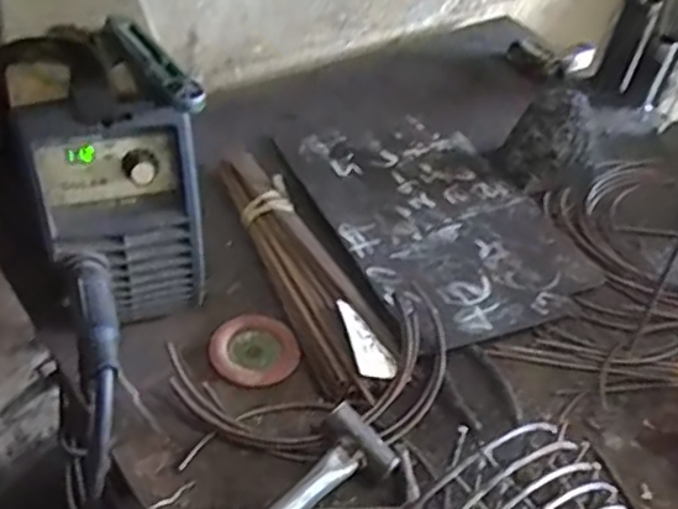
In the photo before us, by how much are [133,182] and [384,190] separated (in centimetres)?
36.5

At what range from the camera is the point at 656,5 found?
1.047 m

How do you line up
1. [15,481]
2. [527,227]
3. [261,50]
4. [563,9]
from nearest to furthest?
[527,227] → [261,50] → [15,481] → [563,9]

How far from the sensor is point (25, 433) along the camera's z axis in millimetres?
1249

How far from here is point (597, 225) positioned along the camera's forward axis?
2.982 feet

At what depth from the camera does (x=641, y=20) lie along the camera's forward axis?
105.7 centimetres

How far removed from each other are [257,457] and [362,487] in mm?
93

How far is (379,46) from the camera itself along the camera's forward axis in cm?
121.1

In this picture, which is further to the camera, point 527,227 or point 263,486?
point 527,227

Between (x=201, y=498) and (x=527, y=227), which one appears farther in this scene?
(x=527, y=227)

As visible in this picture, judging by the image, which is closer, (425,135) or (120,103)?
(120,103)

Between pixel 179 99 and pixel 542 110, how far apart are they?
495 millimetres

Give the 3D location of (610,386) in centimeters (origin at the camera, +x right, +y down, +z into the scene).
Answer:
(26.9, 13.2, 72.8)

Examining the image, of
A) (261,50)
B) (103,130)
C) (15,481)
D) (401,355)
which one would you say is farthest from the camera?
(15,481)

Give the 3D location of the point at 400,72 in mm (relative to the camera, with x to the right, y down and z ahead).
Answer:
(89, -258, 1106)

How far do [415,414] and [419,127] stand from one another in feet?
1.554

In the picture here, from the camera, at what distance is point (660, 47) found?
1066 millimetres

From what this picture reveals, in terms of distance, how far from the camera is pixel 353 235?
0.825m

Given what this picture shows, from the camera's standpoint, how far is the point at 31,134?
22.74 inches

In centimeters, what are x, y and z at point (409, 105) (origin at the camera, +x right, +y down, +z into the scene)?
(9.7, -20.1, 105.1)

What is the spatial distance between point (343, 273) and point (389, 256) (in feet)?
0.195

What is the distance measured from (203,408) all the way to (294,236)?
231 millimetres

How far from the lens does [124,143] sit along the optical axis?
61.2 centimetres
